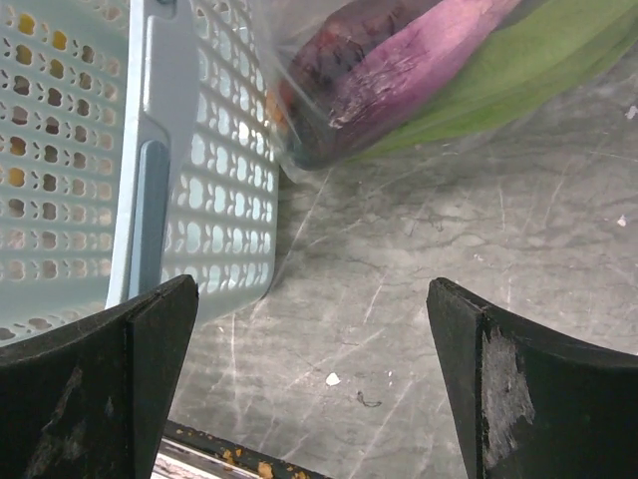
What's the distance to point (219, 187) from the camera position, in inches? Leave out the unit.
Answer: 8.6
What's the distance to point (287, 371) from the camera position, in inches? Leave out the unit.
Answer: 12.0
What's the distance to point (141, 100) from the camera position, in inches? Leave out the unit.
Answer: 5.9
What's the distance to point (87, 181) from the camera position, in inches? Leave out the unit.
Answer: 12.8
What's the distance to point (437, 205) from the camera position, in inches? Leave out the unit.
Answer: 10.8
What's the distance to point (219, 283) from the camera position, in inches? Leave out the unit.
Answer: 8.9
